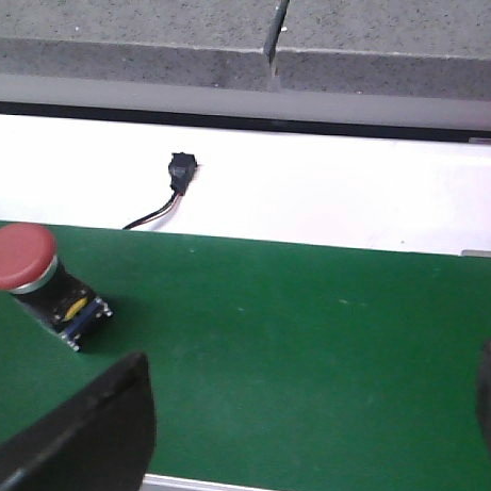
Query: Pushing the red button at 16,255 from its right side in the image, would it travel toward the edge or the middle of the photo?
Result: the edge
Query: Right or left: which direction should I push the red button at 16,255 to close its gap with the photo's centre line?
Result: right
